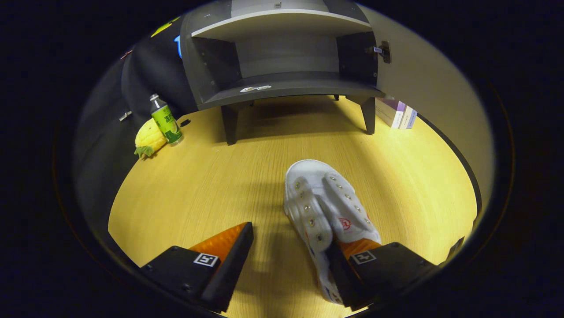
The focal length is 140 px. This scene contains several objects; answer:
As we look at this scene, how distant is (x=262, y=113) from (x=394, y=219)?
1.373 feet

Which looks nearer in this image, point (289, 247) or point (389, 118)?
point (289, 247)

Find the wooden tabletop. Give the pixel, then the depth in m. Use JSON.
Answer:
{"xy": [198, 190], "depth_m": 0.220}

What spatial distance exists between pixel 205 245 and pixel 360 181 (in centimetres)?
21.9

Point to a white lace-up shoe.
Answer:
(326, 198)

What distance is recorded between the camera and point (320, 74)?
0.32 metres

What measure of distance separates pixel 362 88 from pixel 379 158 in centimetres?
15.1

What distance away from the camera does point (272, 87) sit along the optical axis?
0.21m

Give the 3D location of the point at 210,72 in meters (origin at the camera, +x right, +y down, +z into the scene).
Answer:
(-0.159, -0.224, 0.215)

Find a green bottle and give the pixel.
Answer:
(165,119)

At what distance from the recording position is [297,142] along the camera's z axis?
28.1 centimetres

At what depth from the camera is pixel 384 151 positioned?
0.24 metres

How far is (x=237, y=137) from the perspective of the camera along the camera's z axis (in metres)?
0.32

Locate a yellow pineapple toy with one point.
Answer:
(149, 139)

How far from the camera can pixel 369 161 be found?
22.9 centimetres

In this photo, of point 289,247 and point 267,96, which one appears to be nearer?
point 289,247

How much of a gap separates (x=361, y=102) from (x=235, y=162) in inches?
11.39

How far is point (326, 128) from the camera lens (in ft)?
1.01

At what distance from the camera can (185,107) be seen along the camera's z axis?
21.32 inches

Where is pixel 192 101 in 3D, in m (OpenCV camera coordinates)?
(-0.450, -0.349, 0.530)

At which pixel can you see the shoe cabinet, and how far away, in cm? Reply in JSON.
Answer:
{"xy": [286, 86], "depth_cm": 21.0}

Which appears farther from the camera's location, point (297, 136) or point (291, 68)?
point (291, 68)
